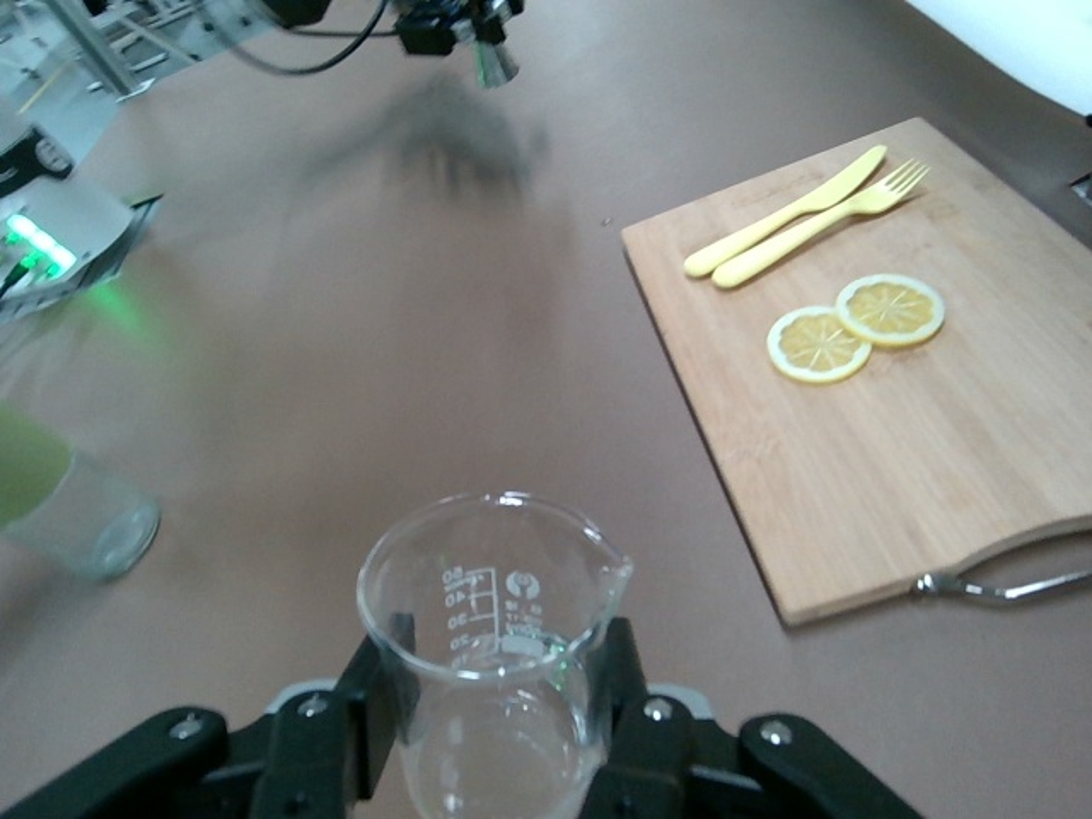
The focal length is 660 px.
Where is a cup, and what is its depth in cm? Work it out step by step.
Location: (70, 511)
Edge pixels: (31, 550), (85, 456)
Apparent size = √((85 - 31)² + (550 - 456)²) = 108 px
True size ≈ 7.3 cm
Depth = focal length · true size / apparent size = 660 · 7.3 / 108 = 44.6 cm
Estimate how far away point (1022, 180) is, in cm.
43.9
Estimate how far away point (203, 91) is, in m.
1.213
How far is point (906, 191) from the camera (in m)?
0.438
